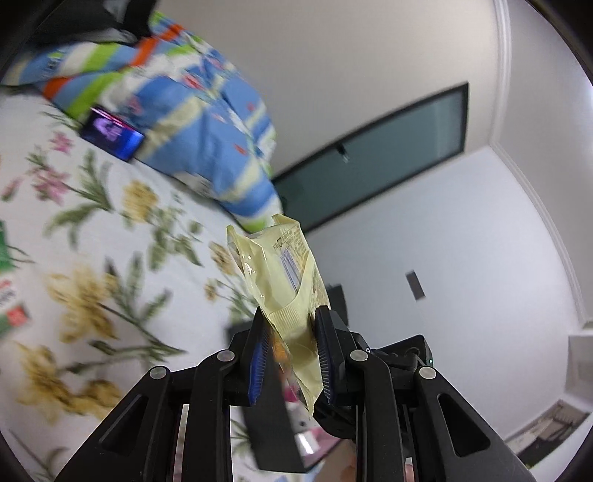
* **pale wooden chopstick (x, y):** Not in view.
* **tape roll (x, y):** Tape roll not visible.
